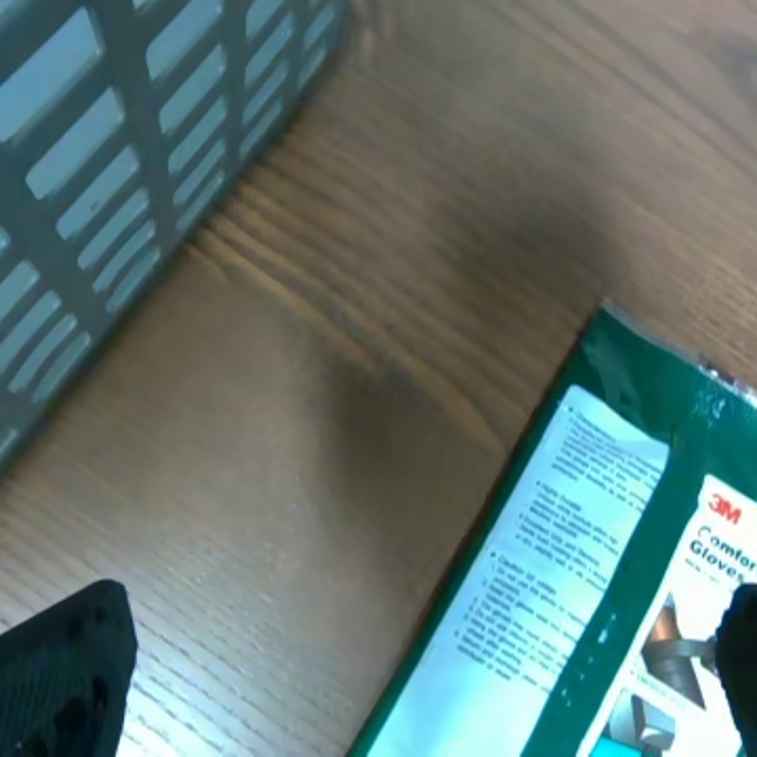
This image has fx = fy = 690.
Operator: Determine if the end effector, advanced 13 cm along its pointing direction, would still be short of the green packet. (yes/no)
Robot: Yes
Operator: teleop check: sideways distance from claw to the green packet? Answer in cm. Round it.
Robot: Right: 10 cm
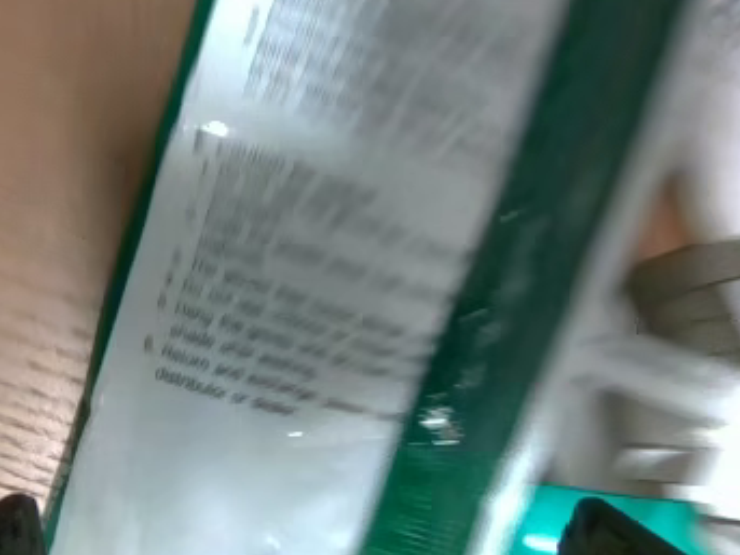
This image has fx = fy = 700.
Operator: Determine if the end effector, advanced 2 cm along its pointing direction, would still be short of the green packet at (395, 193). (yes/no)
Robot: Yes
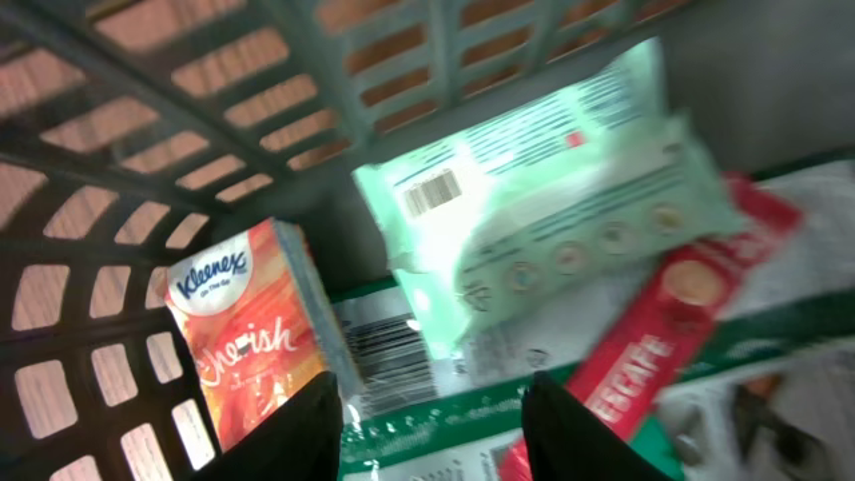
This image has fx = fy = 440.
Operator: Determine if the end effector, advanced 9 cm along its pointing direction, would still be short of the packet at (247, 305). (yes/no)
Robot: No
